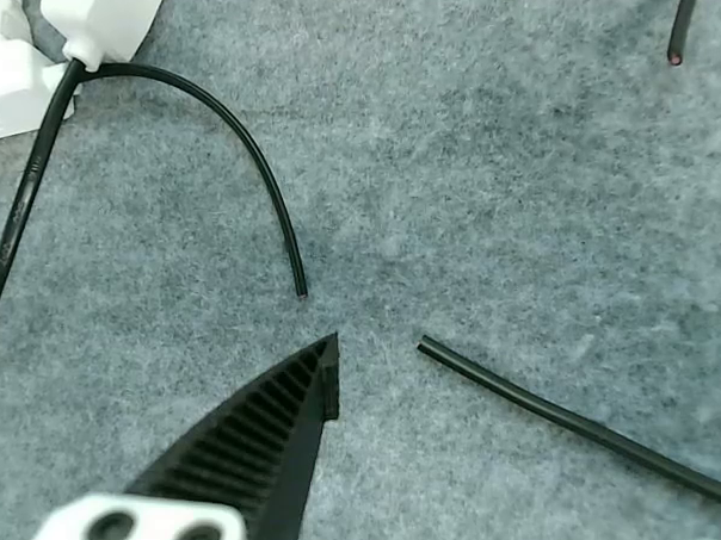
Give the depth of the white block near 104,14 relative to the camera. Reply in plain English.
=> The white block near 104,14 is at a depth of 6.8 in.
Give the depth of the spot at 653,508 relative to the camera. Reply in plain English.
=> The spot at 653,508 is at a depth of 5.8 in.
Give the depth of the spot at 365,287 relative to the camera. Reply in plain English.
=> The spot at 365,287 is at a depth of 6.7 in.
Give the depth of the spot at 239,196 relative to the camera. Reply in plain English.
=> The spot at 239,196 is at a depth of 7.2 in.
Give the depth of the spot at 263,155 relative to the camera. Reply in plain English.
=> The spot at 263,155 is at a depth of 7.0 in.
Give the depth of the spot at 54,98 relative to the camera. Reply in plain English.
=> The spot at 54,98 is at a depth of 6.8 in.
